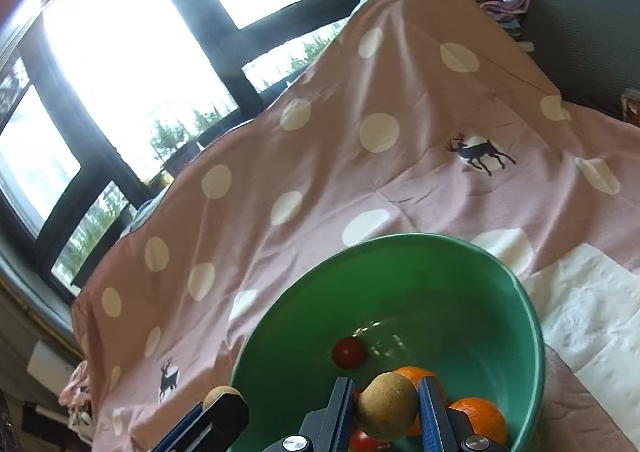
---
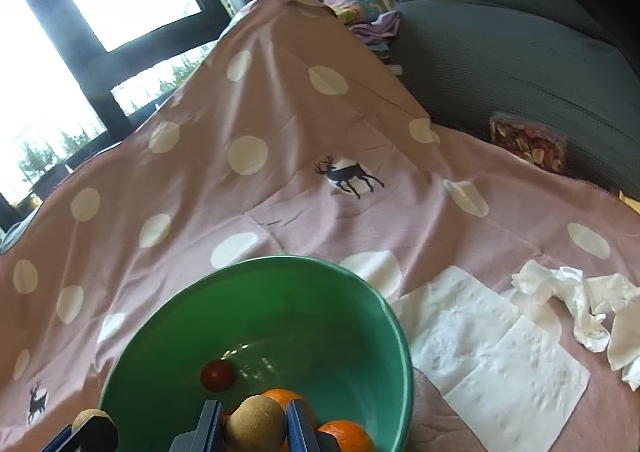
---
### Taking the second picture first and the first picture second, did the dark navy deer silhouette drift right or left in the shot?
right

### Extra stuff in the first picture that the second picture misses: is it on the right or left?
left

